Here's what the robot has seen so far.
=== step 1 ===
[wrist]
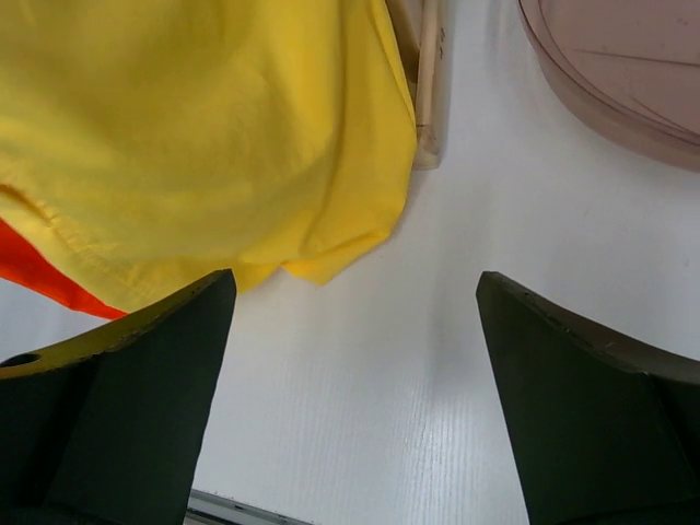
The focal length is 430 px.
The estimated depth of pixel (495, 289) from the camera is 13.8cm.
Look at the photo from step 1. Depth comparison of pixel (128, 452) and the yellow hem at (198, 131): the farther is the yellow hem at (198, 131).
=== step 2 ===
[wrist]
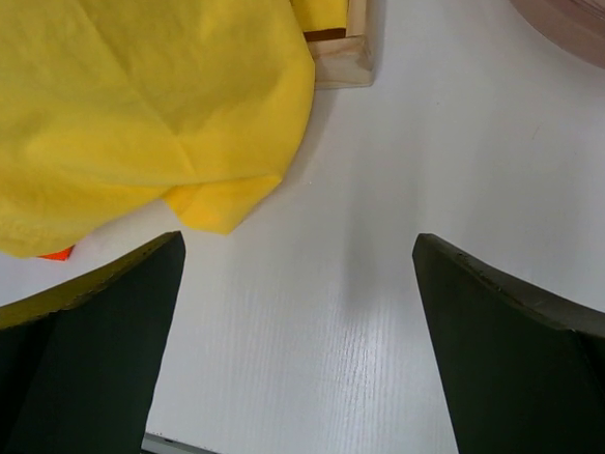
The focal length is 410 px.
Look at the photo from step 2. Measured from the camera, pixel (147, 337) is 12.2cm away.
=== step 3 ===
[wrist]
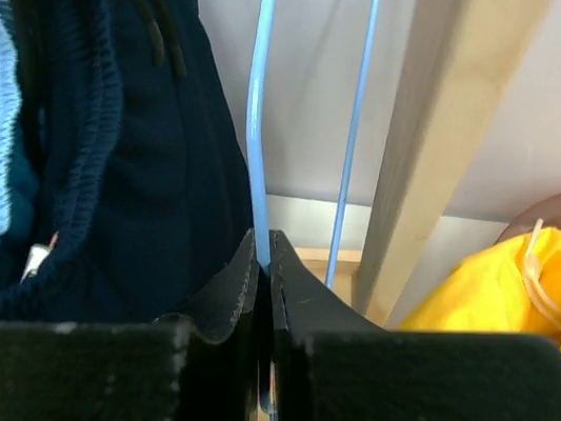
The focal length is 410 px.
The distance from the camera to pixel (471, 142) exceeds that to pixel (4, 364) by 8.8cm.
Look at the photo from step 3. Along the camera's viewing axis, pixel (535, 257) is 41.9cm out.
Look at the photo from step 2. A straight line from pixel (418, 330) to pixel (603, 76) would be 24.8cm long.
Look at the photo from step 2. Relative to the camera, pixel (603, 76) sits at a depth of 31.9cm.
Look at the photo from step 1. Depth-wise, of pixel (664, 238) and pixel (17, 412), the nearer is pixel (17, 412).
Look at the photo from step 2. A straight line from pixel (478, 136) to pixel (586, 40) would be 11.5cm long.
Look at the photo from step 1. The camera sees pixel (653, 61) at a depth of 38.1cm.
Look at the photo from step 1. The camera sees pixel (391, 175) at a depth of 37.2cm.
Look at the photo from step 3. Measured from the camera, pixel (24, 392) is 3.3cm away.
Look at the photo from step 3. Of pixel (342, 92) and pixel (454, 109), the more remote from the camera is pixel (342, 92).
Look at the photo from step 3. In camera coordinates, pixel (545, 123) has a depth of 41.3cm.
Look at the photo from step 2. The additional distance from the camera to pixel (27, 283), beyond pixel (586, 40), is 20.8cm.
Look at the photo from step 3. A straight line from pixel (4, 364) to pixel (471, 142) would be 12.2cm long.
